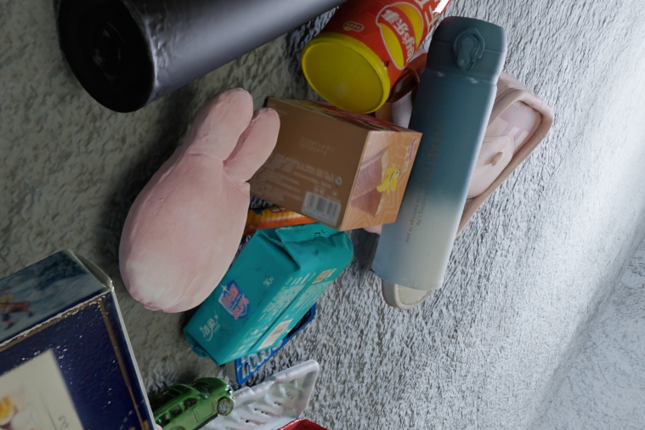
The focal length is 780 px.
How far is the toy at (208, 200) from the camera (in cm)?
52.7
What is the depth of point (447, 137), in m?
0.612
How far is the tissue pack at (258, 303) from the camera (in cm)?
61.3
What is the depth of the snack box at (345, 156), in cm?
61.3
